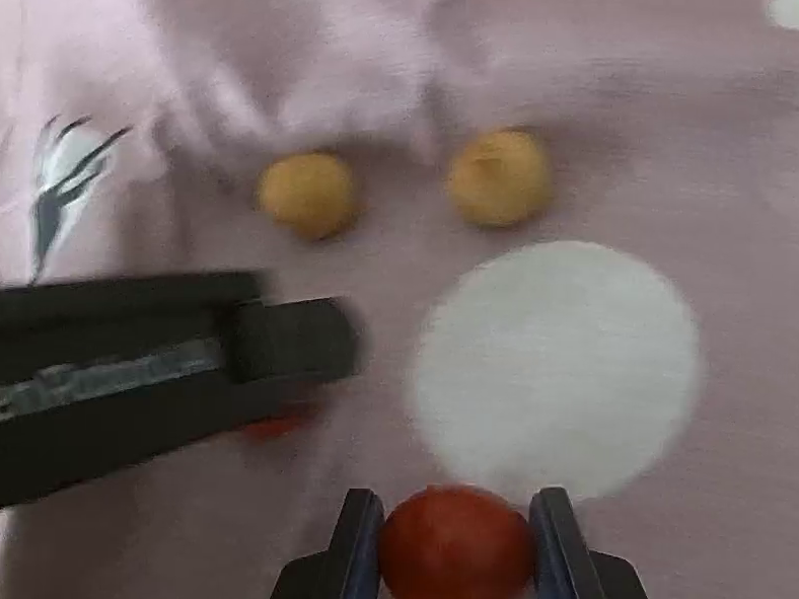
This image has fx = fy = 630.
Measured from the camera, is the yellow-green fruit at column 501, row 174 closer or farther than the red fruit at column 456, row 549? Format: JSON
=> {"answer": "farther"}
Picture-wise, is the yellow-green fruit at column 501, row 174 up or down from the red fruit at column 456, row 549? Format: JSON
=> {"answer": "up"}
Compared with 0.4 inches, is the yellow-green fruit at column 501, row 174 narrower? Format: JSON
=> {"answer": false}
